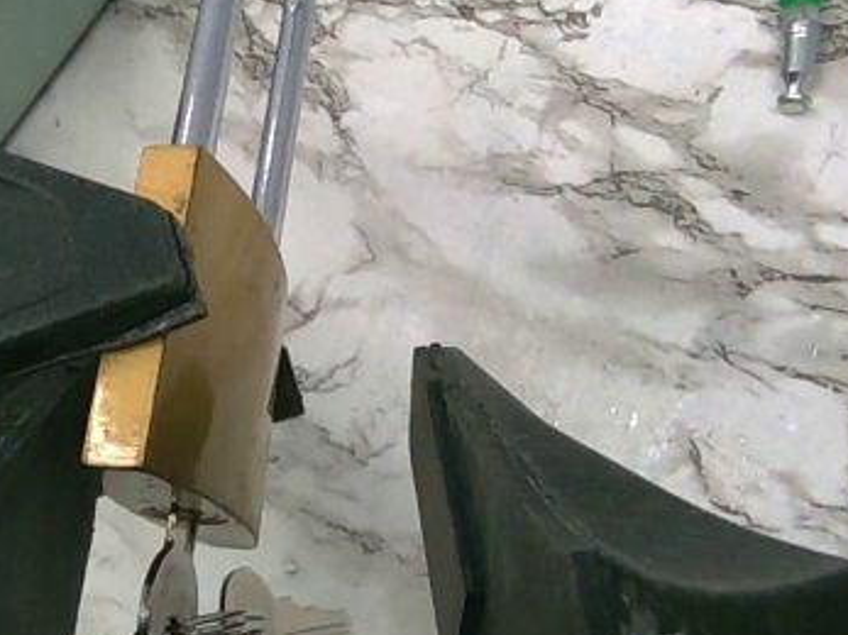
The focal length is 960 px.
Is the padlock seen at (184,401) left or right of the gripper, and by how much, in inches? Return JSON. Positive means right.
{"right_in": -0.3}
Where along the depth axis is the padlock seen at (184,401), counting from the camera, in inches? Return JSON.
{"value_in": 4.8}
